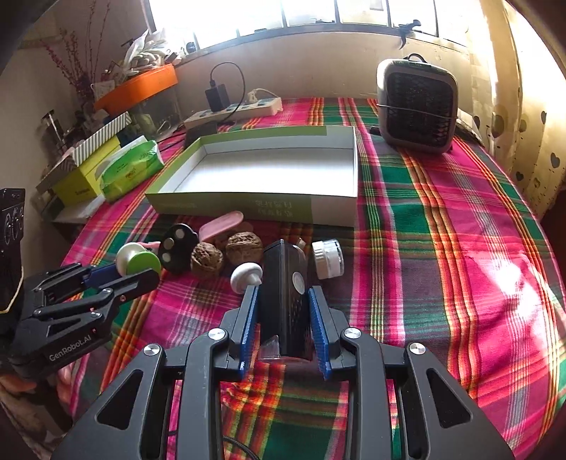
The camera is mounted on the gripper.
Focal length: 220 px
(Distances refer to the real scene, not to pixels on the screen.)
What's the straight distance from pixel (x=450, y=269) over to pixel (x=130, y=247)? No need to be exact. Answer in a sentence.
As the crow flies, pixel (x=450, y=269) to pixel (x=130, y=247) is 27 centimeters.

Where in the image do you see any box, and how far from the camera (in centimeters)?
(x=340, y=212), 18 centimeters

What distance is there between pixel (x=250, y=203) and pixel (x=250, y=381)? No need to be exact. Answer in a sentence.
distance from pixel (x=250, y=203) to pixel (x=250, y=381) is roughly 15 centimeters

